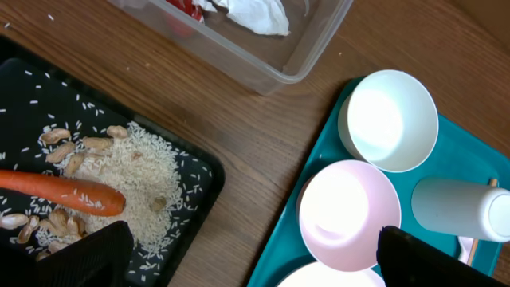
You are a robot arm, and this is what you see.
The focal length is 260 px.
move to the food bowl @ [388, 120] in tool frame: 18 centimetres right, 5 centimetres down, 25 centimetres forward.
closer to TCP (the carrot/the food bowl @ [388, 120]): The carrot.
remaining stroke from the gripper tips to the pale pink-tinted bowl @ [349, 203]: 19 centimetres.
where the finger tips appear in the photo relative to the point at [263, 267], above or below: Above.
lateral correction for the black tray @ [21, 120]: Left.
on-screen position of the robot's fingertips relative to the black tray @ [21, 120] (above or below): Below.
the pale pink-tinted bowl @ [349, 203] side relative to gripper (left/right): Right.
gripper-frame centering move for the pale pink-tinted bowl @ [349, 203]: 12 centimetres right, 14 centimetres down.
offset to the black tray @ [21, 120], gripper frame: 24 centimetres left, 2 centimetres down, 18 centimetres forward.
